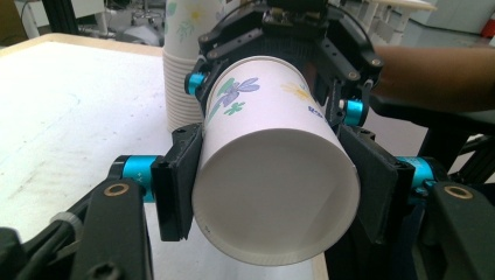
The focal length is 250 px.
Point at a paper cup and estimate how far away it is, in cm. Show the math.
Position in the image: (276, 193)
Edges: (194, 206), (329, 128)
Apparent size = √((329 - 194)² + (206 - 128)²) = 156 px
Physical size ≈ 5.2 cm
Distance = focal length × physical size / apparent size = 250 × 5.2 / 156 = 8.3 cm
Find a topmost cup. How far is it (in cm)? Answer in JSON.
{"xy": [195, 15], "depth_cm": 23.2}
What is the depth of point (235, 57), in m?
0.18
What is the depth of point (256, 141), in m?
0.08
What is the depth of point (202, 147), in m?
0.09
